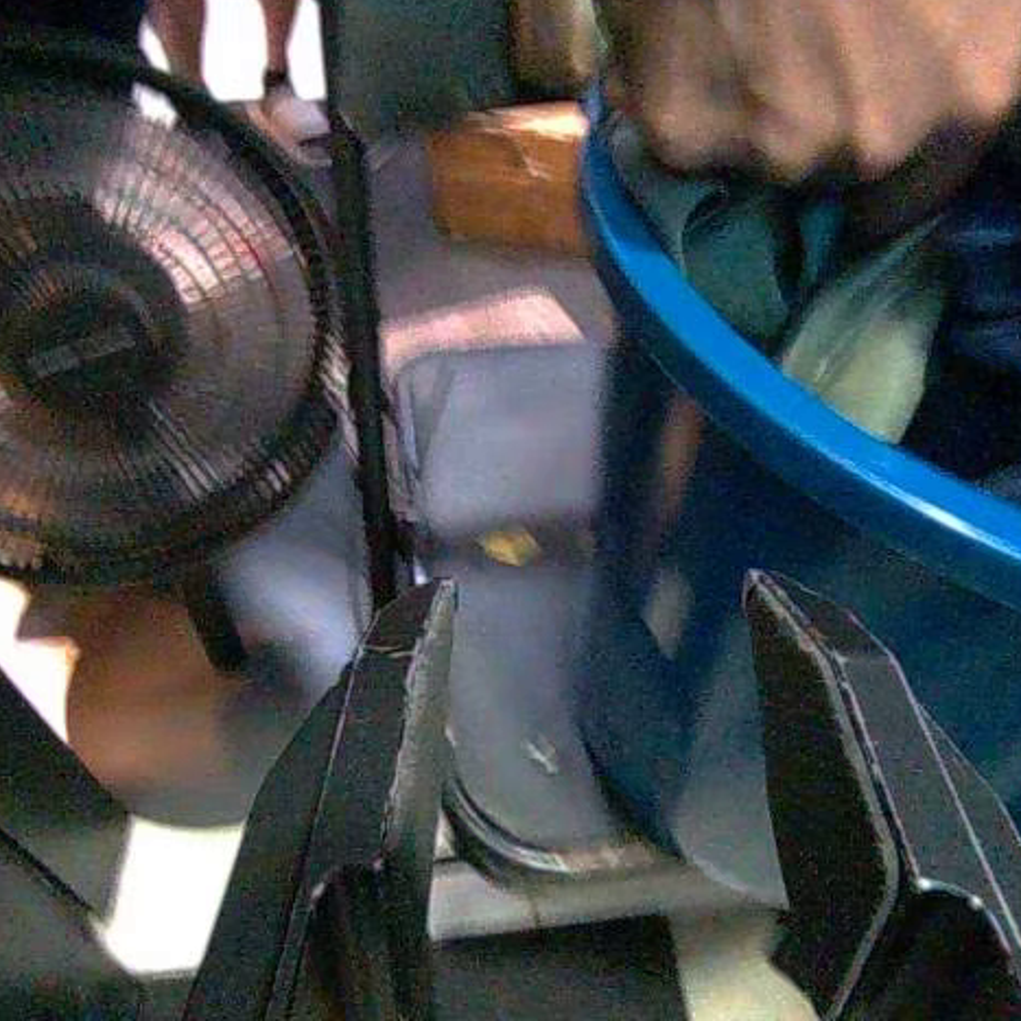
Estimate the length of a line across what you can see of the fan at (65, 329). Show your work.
Real size ≈ 33.6 cm
Opposite edges: (65, 38), (65, 580)
Apparent size = 580 − 38 = 542 px
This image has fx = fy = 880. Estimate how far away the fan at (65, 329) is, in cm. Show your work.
Depth = focal length × real size ÷ apparent size = 880 × 33.6 ÷ 542 = 54.6 cm
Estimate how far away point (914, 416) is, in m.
0.26
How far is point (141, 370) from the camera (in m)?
0.57
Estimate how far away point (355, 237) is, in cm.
50.8
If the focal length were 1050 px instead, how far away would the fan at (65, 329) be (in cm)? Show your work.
Depth = focal length × real size ÷ apparent size = 1050 × 33.6 ÷ 542 = 65.1 cm
